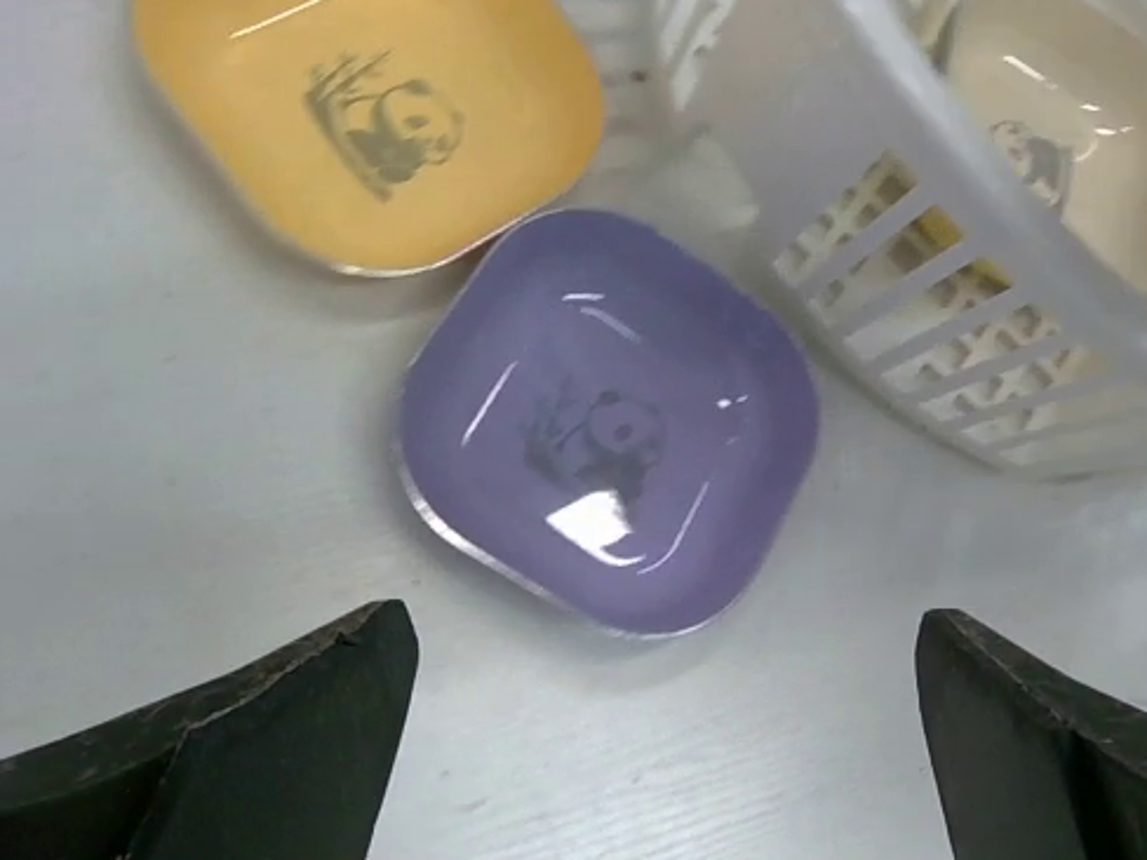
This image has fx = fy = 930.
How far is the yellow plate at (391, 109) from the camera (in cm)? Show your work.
Actual span: about 14.7 cm
Opposite edges: (177, 112), (602, 112)
Span in the image = 602 - 177 = 425 px
Distance from the camera = focal length * actual span / span in the image = 930 * 14.7 / 425 = 32.2 cm
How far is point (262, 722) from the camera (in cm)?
10.2
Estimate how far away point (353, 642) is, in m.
0.13
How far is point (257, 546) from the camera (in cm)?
31.5
